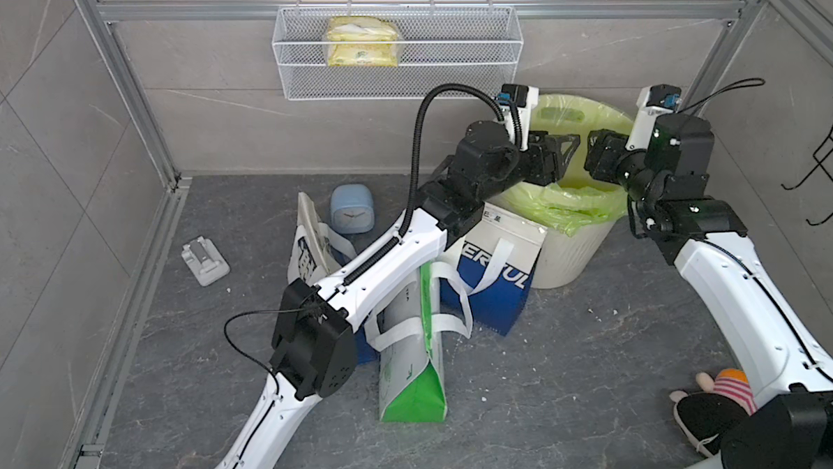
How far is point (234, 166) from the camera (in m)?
1.27
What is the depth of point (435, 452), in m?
0.83
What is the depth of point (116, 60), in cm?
100.0
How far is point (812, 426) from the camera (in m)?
0.41
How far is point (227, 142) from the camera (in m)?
1.19
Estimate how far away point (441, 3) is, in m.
0.92
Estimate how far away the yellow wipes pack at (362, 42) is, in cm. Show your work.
Edge pixels: (327, 42), (396, 42)
Actual size ≈ 12.1 cm
Size in the image = 396 - 327 = 69 px
Focal length ≈ 510 px
Depth = focal length · actual size / size in the image = 510 · 12.1 / 69 = 89.4 cm
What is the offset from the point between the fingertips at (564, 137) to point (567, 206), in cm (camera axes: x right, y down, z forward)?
0.4, 10.7, 0.0
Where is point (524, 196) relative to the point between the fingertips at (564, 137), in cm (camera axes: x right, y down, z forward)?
-5.4, 9.0, 3.6
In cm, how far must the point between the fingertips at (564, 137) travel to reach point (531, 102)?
11.4
